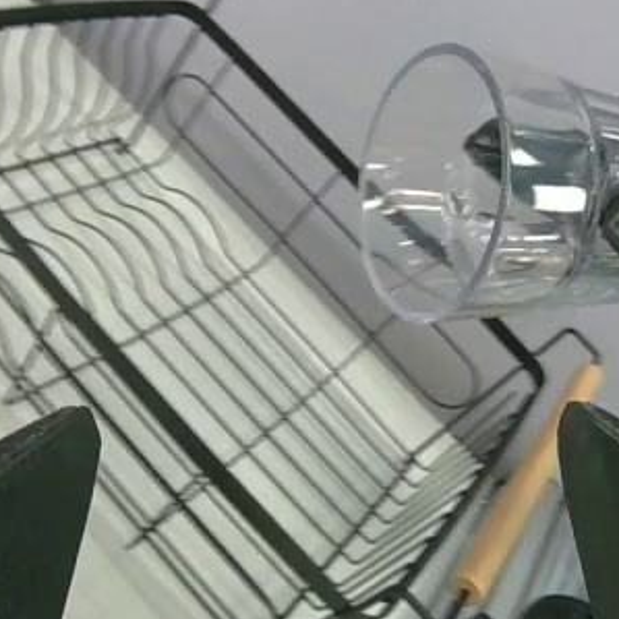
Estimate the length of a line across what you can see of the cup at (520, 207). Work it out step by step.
Actual span ≈ 7.4 cm
Edge pixels: (484, 316), (563, 80)
Span in the image = √((563 - 484)² + (316 - 80)²) = 249 px
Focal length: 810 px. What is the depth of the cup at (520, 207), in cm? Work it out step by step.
Depth = focal length · actual span / span in the image = 810 · 7.4 / 249 = 24.1 cm
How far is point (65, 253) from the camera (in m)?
0.626
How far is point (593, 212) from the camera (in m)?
0.235
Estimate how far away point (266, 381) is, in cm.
66.9
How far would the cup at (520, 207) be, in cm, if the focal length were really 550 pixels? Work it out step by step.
Depth = focal length · actual span / span in the image = 550 · 7.4 / 249 = 16.3 cm
